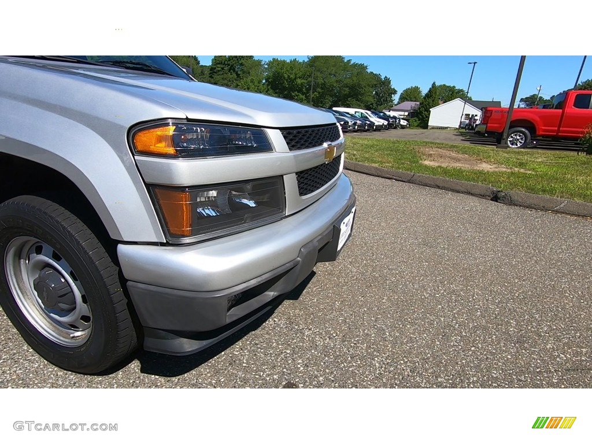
Q1. Depth of the truck hood seen at <204, 99> from the viewer?
A) 84cm B) 124cm
A1. B

Q2. How far would I have to move to get from the truck hood seen at <204, 99> to the headlight housing seen at <198, 140> in a straight line?
A) 6cm B) 12cm C) 24cm D) 45cm
A2. C

Q3. Would you say the amber turn signal lens seen at <175, 210> is wider than 18cm?
A) No B) Yes
A3. A

Q4. What's the z-distance of the headlight housing seen at <198, 140> from the camera?
A) 107cm B) 604cm C) 339cm D) 190cm
A4. A

Q5. the depth at the truck front bumper seen at <230, 274>?
A) 106cm B) 232cm
A5. A

Q6. quick check: the amber turn signal lens seen at <175, 210> or the white license plate placard closer to cam?
A) the white license plate placard B) the amber turn signal lens
A6. B

